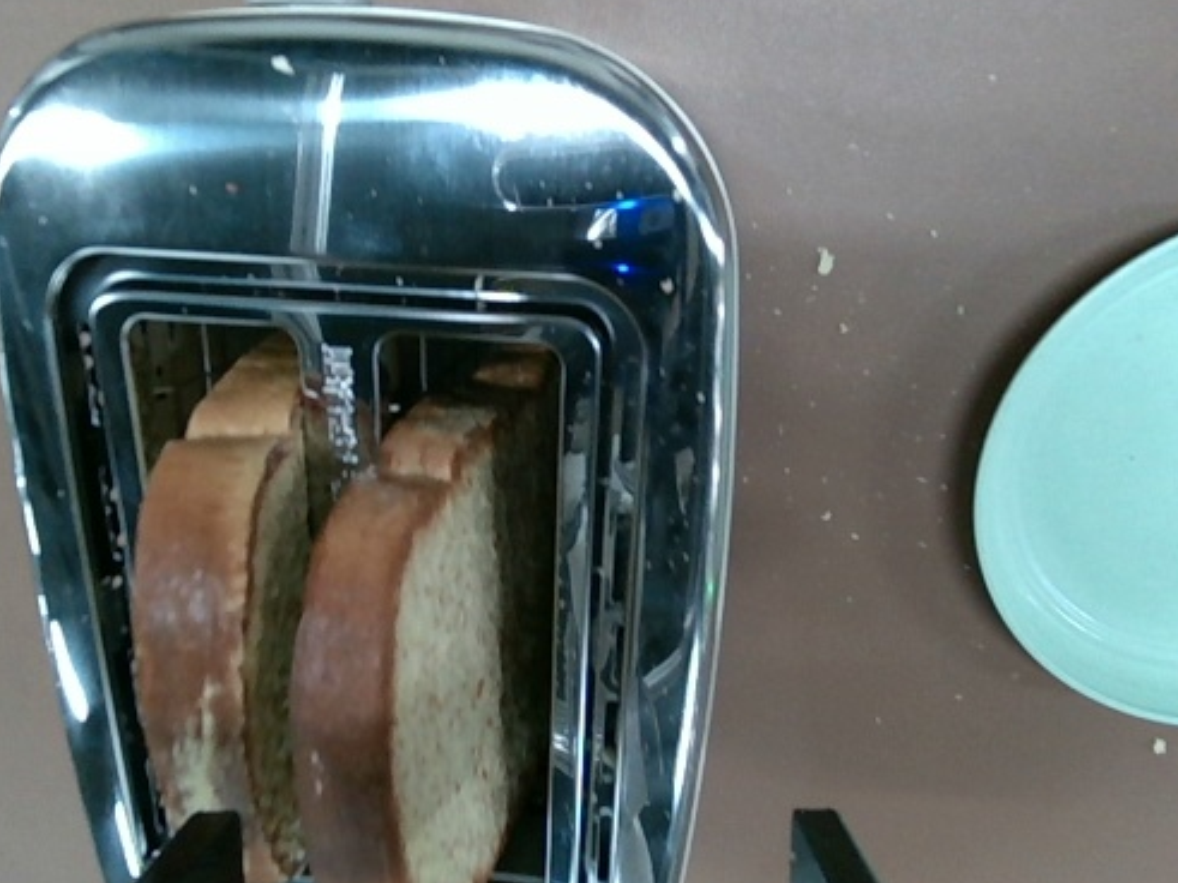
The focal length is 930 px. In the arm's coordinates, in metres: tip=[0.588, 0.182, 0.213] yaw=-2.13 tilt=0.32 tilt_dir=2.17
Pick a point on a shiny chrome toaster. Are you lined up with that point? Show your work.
Shiny chrome toaster: at (380, 161)
Spot straight below the gripper: (557, 690)
Error right in the image ≈ -0.028 m
Error up in the image ≈ 0.110 m
Image right, in the arm's axes = (cos(yaw), sin(yaw)) = (cos(-2.13), sin(-2.13)) = (-0.531, -0.848)
Image up, in the arm's axes = (-sin(yaw), cos(yaw)) = (0.848, -0.531)
Move = error right × image right + error up × image up = -0.028 × (-0.531, -0.848) + 0.110 × (0.848, -0.531) = (0.108, -0.035) m
New position = tip + move = (0.588, 0.182) + (0.108, -0.035) = (0.696, 0.147) m
Length of the move = √(0.108² + (-0.035)²) = 0.114 m
Lined up (within 0.02 m)? 0.114 ≥ 0.02, so no
